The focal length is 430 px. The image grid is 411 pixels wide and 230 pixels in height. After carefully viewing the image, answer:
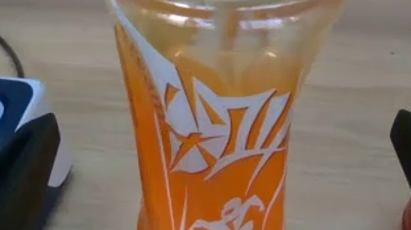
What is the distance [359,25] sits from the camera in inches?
15.56

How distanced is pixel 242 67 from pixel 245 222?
0.074 m

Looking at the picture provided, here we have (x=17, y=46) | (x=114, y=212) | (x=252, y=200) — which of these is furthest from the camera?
(x=17, y=46)

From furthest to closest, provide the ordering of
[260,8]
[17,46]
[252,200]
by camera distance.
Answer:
[17,46] > [252,200] > [260,8]

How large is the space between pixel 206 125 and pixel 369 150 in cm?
19.5

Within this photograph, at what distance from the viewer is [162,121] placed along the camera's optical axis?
0.413 ft

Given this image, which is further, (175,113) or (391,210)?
(391,210)

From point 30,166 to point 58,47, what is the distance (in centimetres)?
29.3

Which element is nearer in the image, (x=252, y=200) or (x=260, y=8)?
(x=260, y=8)

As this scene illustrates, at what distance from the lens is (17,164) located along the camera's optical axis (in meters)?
0.097

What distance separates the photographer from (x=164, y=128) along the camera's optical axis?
128mm

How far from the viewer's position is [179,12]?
0.099m

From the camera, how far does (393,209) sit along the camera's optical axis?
248 mm

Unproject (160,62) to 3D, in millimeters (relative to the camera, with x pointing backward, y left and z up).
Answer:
(-109, 11, 13)

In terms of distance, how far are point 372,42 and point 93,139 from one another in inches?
9.77

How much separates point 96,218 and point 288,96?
158mm

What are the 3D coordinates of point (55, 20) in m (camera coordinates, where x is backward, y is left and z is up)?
(-0.407, 0.140, 0.088)

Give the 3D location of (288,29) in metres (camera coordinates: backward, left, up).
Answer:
(-0.105, -0.020, 0.020)

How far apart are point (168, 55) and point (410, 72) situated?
0.967 feet

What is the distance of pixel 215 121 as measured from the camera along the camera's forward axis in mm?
121

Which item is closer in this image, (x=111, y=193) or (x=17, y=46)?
(x=111, y=193)

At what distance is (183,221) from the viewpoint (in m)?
0.158

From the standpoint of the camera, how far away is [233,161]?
5.29 inches
